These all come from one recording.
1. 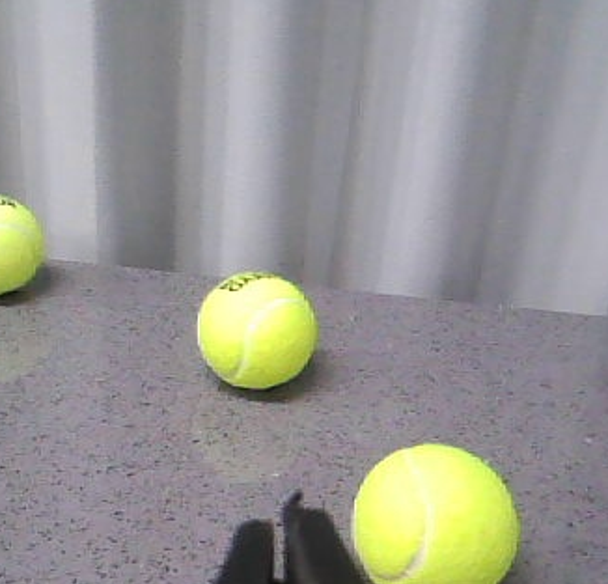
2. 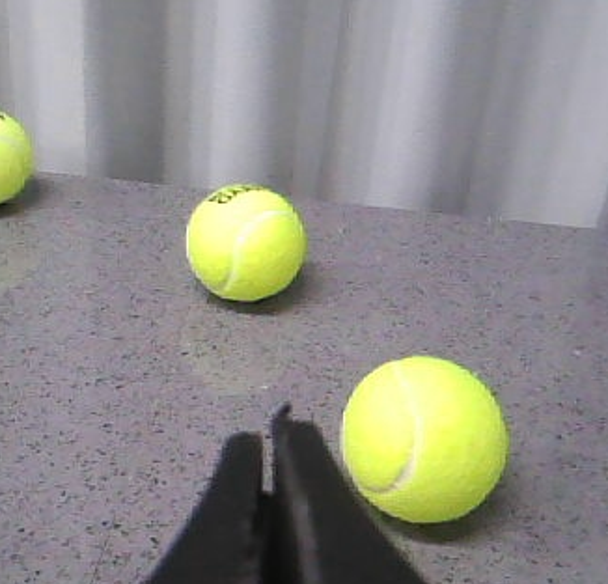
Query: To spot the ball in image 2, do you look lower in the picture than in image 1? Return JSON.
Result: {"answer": "no"}
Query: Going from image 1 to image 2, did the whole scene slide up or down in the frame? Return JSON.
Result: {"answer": "up"}
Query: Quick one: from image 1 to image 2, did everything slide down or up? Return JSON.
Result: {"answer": "up"}
